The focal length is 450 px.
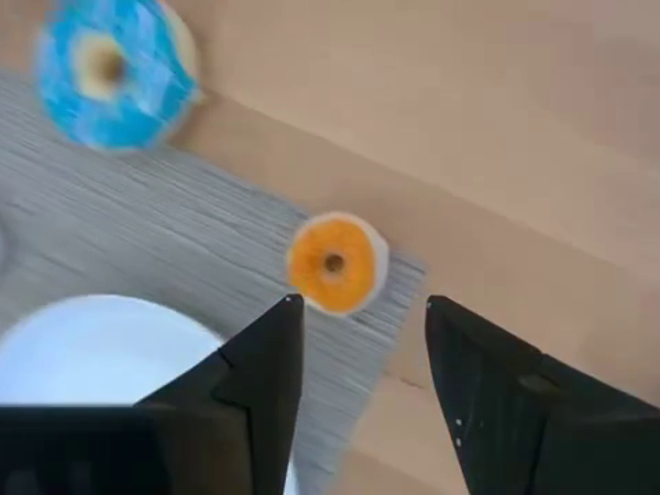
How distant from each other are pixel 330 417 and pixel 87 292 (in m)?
0.155

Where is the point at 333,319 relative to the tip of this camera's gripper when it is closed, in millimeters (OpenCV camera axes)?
(-9, 19, 121)

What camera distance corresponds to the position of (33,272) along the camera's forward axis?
0.849 feet

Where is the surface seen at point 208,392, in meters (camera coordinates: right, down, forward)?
(-0.017, 0.020, 0.061)

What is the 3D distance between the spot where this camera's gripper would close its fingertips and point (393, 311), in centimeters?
11.8

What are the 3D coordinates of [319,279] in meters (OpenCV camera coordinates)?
(-0.005, 0.015, 0.203)

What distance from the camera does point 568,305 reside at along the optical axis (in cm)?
21.0

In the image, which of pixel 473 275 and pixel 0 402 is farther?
pixel 0 402

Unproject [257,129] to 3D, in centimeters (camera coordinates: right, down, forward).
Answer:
(-3.8, -6.1, 23.1)

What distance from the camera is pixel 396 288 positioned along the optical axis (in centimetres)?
22.3

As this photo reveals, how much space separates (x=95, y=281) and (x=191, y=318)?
0.204 feet

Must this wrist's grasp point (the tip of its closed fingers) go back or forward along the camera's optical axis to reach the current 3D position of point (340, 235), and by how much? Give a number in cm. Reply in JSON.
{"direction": "forward", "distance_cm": 9.2}

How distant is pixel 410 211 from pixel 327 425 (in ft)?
0.393

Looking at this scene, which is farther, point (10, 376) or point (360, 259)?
point (10, 376)

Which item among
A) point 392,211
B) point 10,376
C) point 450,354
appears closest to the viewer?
point 450,354

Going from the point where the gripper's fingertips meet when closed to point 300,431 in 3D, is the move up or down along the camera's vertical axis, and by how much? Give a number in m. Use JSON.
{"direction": "down", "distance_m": 0.079}

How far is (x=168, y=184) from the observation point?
0.793ft

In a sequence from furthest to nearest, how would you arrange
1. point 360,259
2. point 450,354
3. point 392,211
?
point 392,211, point 360,259, point 450,354

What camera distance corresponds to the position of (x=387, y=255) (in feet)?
0.718

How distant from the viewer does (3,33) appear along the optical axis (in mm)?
254

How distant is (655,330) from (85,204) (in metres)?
0.300

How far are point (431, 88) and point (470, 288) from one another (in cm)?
9.9

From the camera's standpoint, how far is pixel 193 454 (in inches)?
1.58

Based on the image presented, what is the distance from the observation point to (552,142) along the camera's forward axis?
20.7 cm

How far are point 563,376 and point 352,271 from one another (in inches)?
5.36

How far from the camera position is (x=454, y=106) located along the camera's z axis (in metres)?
0.214

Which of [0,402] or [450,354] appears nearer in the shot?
[450,354]
